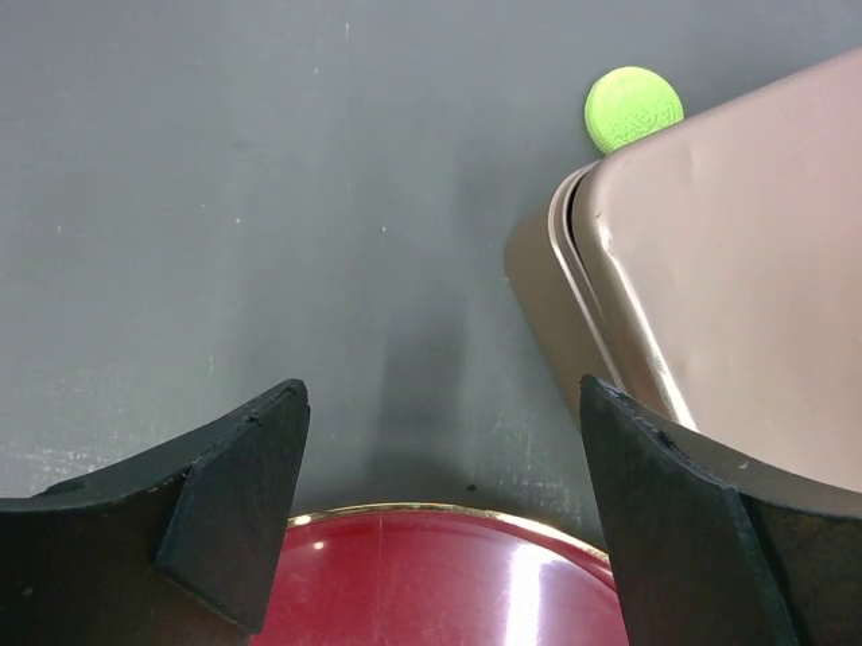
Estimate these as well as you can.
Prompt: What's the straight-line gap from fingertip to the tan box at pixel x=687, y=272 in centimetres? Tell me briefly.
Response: Around 8.0 centimeters to the tan box at pixel x=687, y=272.

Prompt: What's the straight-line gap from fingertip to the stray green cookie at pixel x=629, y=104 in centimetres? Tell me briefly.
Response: Around 16.8 centimeters to the stray green cookie at pixel x=629, y=104.

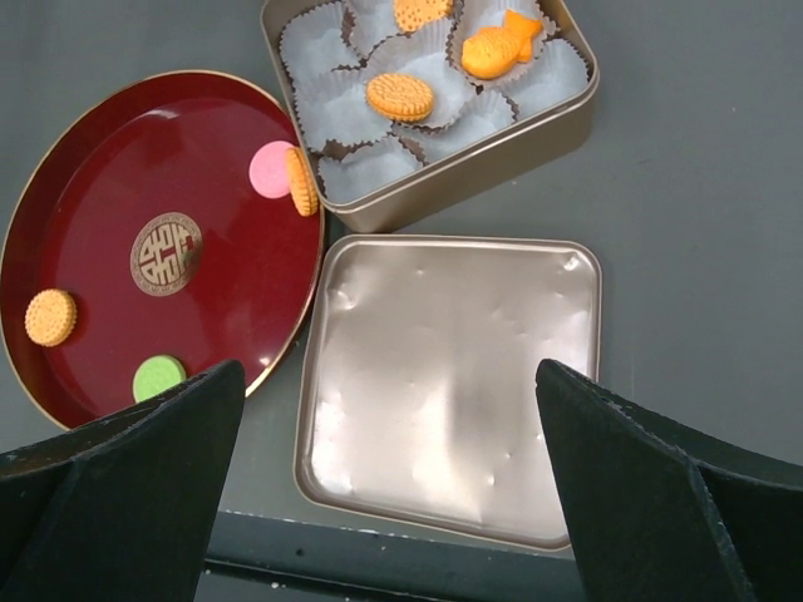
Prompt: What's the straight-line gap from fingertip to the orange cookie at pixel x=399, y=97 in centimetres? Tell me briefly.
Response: Around 25.7 centimeters to the orange cookie at pixel x=399, y=97.

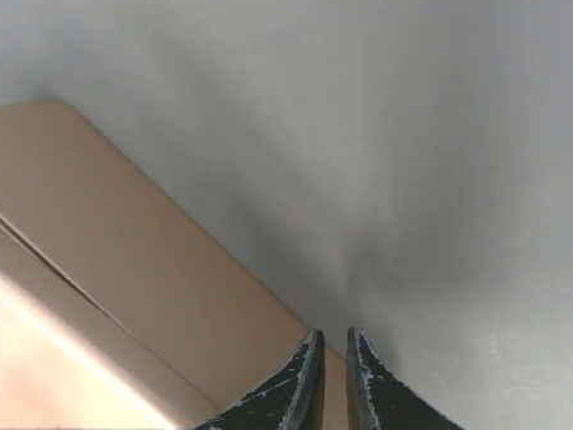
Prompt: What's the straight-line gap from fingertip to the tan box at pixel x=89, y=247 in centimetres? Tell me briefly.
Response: Around 7.6 centimeters to the tan box at pixel x=89, y=247.

